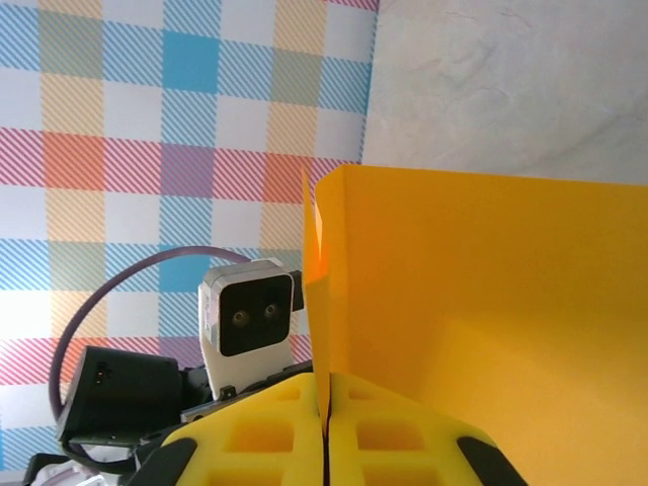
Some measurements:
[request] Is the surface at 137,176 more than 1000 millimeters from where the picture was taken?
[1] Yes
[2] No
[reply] [2]
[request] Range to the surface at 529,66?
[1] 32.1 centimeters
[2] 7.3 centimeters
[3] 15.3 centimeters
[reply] [1]
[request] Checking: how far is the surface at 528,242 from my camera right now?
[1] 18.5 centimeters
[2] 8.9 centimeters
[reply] [1]
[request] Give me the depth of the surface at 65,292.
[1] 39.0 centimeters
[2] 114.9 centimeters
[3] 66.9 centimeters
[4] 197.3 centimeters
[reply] [3]
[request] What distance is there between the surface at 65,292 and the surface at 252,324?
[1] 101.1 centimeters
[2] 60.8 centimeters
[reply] [2]
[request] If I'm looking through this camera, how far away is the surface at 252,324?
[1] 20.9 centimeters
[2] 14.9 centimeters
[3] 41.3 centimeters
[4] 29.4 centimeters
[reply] [1]
